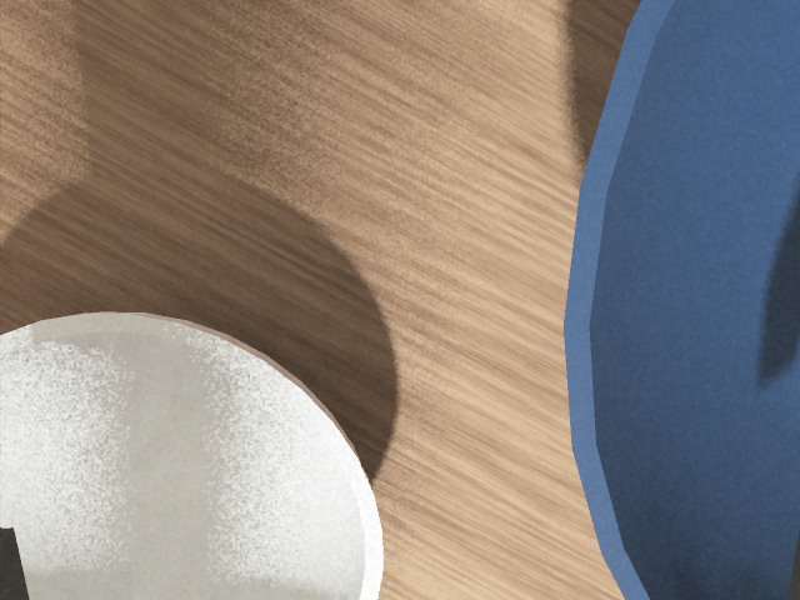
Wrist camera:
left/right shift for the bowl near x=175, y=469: 1.8 inches to the left
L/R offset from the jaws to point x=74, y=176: 2.3 inches to the left
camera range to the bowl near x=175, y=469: 5.4 inches
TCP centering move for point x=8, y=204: 2.9 inches to the left and 1.7 inches up
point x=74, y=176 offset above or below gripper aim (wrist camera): 1.9 inches up
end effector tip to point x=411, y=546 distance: 1.9 inches
